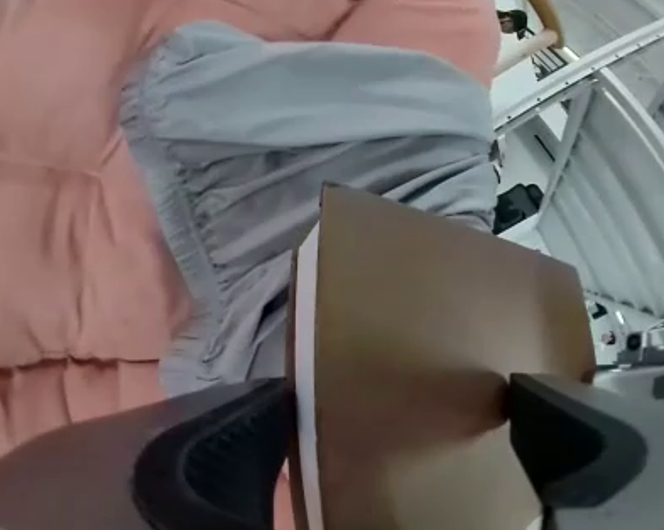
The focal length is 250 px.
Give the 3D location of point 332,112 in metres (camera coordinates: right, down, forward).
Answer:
(-0.004, -0.091, 0.140)

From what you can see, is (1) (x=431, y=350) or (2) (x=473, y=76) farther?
(2) (x=473, y=76)

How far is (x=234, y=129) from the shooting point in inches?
5.28

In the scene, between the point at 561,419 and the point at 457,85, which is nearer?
the point at 561,419

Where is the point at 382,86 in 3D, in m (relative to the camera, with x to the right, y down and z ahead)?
(0.028, -0.117, 0.143)

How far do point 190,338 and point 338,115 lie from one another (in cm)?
18.4

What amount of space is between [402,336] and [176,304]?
0.168 meters

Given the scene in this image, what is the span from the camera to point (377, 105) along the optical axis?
5.68 inches

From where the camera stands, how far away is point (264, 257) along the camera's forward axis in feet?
0.578

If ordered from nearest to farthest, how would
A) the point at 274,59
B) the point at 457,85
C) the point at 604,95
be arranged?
the point at 274,59 < the point at 457,85 < the point at 604,95

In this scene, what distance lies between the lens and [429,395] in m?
0.084

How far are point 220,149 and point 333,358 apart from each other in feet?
0.432

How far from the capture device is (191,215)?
169 mm

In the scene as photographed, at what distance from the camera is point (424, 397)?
0.083m

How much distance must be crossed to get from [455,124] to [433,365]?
169 mm

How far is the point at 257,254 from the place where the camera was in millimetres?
174

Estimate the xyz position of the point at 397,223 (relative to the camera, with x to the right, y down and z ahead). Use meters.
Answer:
(0.026, -0.016, 0.098)

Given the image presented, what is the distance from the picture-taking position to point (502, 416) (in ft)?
0.287

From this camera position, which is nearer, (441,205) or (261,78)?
(261,78)

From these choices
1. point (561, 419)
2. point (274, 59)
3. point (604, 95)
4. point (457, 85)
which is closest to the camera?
point (561, 419)

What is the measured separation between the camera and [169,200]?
0.525ft

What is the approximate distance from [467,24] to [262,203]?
0.255 meters

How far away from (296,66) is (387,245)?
0.122 metres
